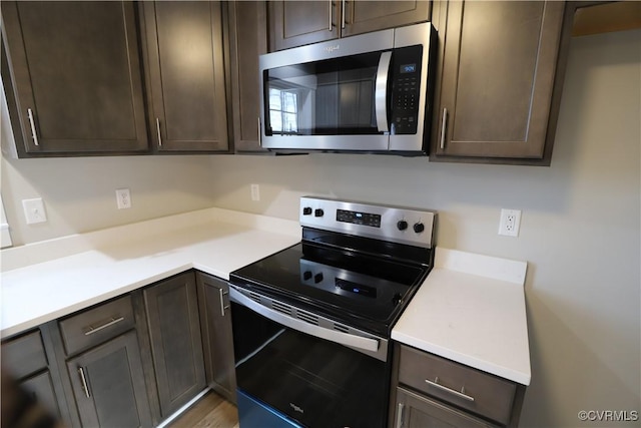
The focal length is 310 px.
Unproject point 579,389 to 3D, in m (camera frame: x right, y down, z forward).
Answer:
(1.09, 0.74, 1.29)

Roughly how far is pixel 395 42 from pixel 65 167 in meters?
1.64

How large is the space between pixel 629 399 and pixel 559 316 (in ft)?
1.26

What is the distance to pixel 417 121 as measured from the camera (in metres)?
1.07

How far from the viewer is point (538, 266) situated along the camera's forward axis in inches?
50.5

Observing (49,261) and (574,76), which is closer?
(574,76)

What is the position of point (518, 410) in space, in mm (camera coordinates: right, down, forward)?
(557, 553, 866)

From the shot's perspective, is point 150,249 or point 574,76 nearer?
point 574,76

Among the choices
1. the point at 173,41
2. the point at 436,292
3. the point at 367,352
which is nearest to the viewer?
the point at 367,352

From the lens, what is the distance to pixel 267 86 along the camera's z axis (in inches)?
54.4

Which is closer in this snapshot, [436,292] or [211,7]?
[436,292]

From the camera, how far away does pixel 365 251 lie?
1.60 meters

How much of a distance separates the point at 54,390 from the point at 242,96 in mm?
1423

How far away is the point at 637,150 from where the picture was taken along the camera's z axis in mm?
1067

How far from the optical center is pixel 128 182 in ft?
5.88

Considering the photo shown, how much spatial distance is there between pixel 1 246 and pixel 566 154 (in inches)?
94.4

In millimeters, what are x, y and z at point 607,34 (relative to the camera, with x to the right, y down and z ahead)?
(985, -615, 1055)

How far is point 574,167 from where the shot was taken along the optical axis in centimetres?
117

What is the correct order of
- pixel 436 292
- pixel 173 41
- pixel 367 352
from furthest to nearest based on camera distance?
1. pixel 173 41
2. pixel 436 292
3. pixel 367 352

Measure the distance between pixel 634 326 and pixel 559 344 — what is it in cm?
26

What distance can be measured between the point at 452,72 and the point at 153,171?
5.67ft

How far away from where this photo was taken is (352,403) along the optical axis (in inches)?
44.3

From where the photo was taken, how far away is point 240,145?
1602mm
